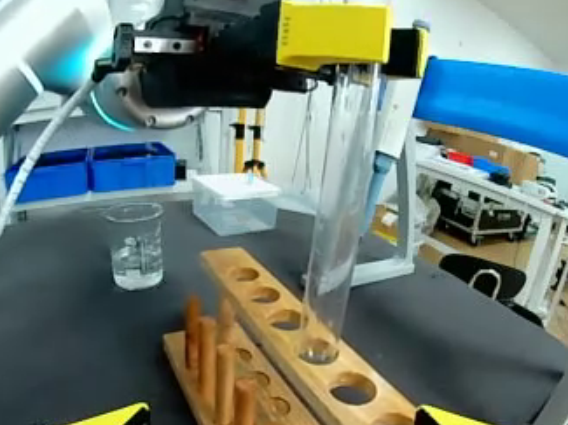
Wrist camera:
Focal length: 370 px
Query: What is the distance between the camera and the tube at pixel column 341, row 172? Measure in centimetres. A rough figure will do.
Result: 14 centimetres.
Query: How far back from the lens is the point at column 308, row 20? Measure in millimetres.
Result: 120 millimetres.
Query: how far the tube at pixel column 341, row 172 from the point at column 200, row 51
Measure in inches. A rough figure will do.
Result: 4 inches.
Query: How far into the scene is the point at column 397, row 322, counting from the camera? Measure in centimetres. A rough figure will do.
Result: 35 centimetres.
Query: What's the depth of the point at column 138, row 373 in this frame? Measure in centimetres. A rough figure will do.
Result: 25 centimetres.
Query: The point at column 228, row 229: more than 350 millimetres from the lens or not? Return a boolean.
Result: True
